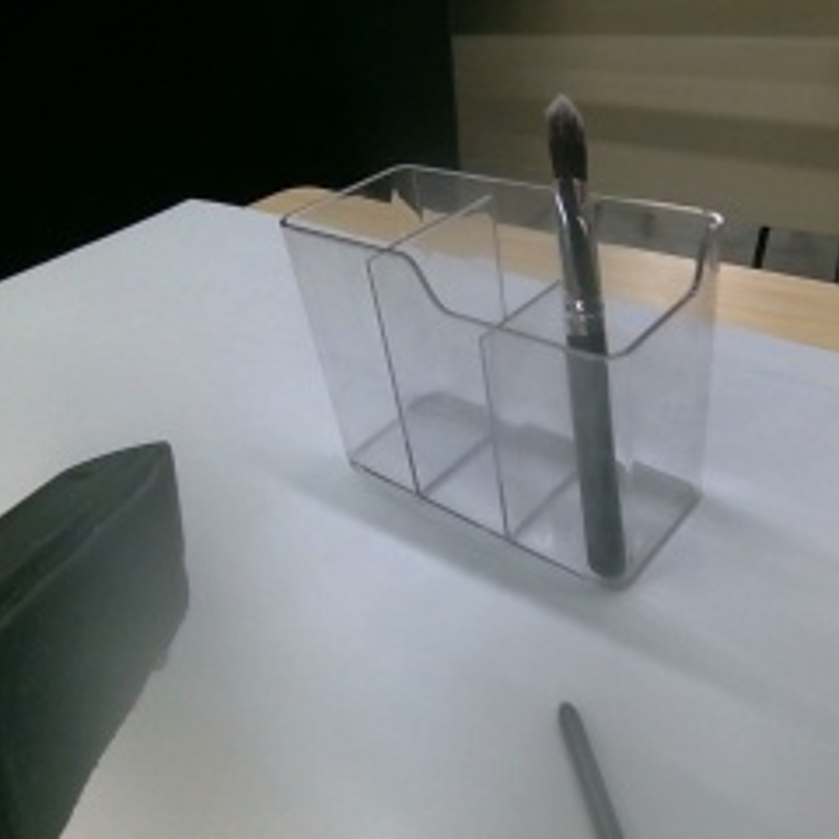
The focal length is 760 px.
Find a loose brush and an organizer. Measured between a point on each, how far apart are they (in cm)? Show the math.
Loose brush: at (596, 781), depth ≈ 18.1 cm
Organizer: at (508, 372), depth ≈ 20.5 cm
Offset across the image ≈ 10.2 cm
Depth offset = 20.5 - 18.1 = 2.4 cm
Distance = √(offset across the image² + depth offset²) = √(10.2² + 2.4²) = 10.5 cm
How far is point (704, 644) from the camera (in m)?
0.211
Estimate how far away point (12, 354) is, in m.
0.411
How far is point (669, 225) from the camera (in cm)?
21.3
